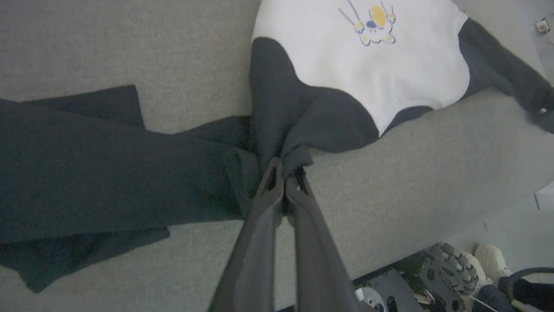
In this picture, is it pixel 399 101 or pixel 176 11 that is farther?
pixel 399 101

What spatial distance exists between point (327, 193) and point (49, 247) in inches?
8.22

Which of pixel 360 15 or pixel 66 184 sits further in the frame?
pixel 360 15

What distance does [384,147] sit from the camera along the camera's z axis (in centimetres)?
22.6

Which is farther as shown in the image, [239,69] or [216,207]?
[239,69]

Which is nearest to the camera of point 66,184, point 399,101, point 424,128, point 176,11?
point 66,184

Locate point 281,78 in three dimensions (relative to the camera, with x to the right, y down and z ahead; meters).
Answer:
(0.006, -0.057, 0.176)

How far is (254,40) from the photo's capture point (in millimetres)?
180

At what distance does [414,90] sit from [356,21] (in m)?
0.094

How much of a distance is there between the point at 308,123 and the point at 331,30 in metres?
0.106

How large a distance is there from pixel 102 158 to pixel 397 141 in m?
0.268

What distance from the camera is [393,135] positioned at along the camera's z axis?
0.232 meters

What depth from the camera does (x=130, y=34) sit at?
6.49 inches

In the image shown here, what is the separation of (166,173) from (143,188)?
0.018 meters

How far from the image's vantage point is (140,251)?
14.7cm

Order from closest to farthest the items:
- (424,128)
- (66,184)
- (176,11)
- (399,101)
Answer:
(66,184) < (176,11) < (399,101) < (424,128)

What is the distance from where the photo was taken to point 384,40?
23.0 cm

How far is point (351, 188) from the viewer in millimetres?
207

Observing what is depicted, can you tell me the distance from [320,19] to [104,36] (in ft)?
0.605

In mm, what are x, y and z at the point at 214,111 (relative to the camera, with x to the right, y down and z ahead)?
(-49, -30, 174)

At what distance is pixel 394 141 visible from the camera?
23.2 cm

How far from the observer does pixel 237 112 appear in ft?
0.590

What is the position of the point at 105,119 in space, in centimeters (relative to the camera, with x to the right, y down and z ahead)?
(-11.9, -2.0, 14.8)
